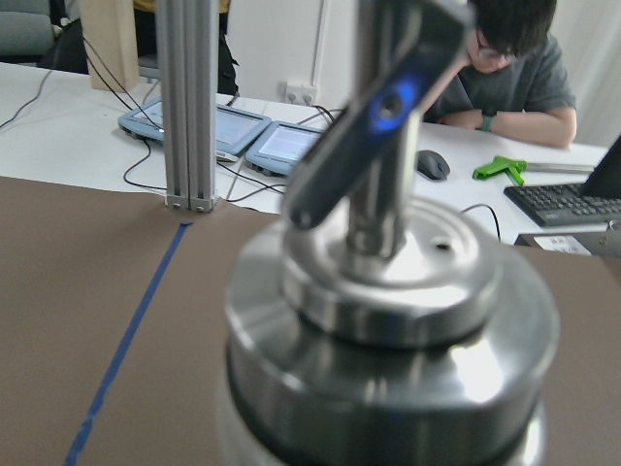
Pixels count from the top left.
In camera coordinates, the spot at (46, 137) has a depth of 96 centimeters.
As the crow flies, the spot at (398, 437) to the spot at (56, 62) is 151 centimeters.
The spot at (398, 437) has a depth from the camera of 11 centimeters.
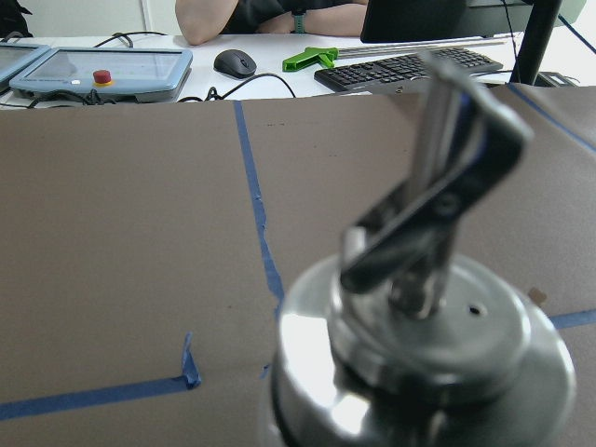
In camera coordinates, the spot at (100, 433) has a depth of 22 centimeters.
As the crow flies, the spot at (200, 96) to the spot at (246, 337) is 65 centimeters.
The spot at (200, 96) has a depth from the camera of 82 centimeters.
